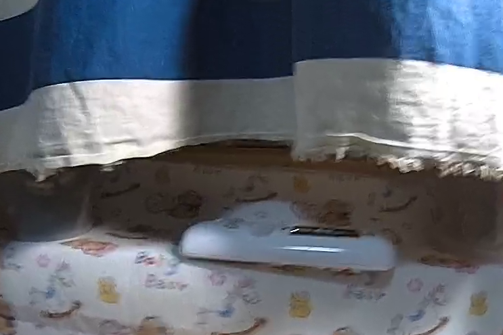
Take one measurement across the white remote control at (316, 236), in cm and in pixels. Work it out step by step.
Physical size ~ 13.0 cm
Edge pixels: (191, 227), (390, 242)
Size in the image = sqrt((390 - 191)**2 + (242 - 227)**2) = 200 px
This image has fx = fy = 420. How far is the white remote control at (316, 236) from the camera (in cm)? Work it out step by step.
Depth = focal length * physical size / size in the image = 420 * 13.0 / 200 = 27.3 cm
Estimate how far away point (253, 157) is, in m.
0.401
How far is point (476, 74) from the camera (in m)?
0.190
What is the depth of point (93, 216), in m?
0.322
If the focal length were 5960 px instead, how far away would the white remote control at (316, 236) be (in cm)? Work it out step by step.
Depth = focal length * physical size / size in the image = 5960 * 13.0 / 200 = 387.4 cm
